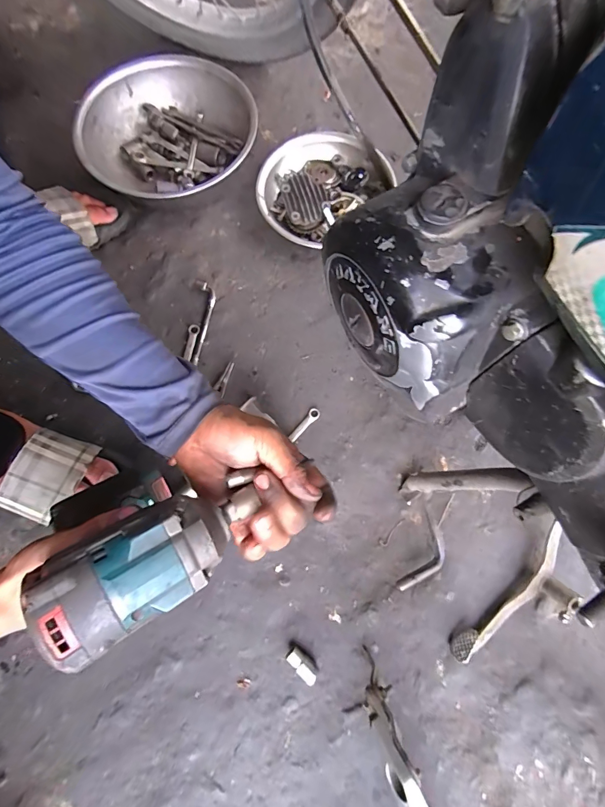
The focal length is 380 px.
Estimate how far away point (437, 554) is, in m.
0.475
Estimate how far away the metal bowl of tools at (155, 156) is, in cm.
60.1
